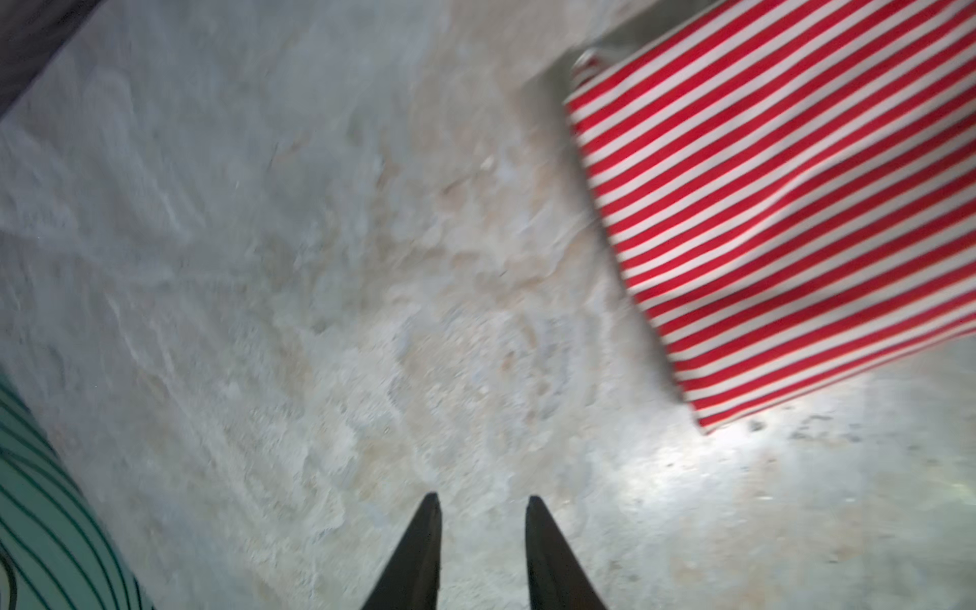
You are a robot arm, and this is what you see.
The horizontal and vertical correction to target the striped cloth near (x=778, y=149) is 0.139 meters to the right and 0.080 meters up.
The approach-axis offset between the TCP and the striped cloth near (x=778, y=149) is 0.110 meters.
